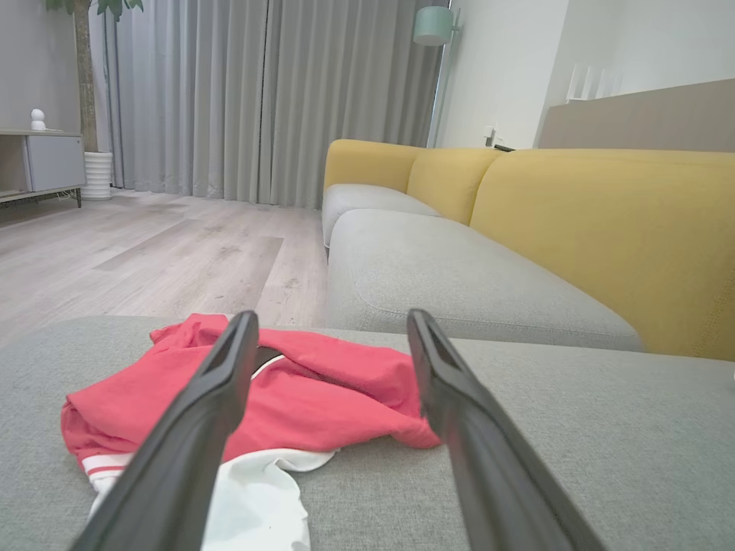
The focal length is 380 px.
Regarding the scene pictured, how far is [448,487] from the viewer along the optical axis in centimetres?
24.0

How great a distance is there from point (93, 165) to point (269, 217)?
1361mm

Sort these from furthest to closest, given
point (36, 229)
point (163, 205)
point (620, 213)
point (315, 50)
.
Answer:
1. point (315, 50)
2. point (163, 205)
3. point (36, 229)
4. point (620, 213)

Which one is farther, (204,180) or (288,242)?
(204,180)

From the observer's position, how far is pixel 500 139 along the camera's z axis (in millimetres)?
2217

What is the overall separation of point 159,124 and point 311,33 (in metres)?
1.58

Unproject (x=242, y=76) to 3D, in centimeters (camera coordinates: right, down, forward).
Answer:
(-110.6, -176.4, 328.3)

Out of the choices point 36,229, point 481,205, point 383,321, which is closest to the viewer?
point 383,321

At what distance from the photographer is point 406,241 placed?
1020mm

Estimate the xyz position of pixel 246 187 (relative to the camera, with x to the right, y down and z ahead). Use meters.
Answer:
(-1.164, -0.853, 3.555)

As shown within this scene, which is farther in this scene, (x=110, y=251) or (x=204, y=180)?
(x=204, y=180)

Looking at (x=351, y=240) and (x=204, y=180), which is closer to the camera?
(x=351, y=240)

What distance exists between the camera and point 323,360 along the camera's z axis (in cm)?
29.8

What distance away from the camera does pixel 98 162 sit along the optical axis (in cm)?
263.0

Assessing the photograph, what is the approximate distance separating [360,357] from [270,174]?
11.573ft

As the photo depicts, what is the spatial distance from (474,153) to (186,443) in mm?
1996

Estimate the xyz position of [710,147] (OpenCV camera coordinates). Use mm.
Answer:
(914, -343, 1063)

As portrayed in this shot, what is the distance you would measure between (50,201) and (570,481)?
3353 millimetres

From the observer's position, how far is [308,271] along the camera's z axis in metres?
1.84

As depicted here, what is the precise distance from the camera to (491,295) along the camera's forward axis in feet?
2.38

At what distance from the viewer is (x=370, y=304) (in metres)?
0.67

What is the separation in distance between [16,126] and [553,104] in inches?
123.08

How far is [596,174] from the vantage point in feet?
3.38
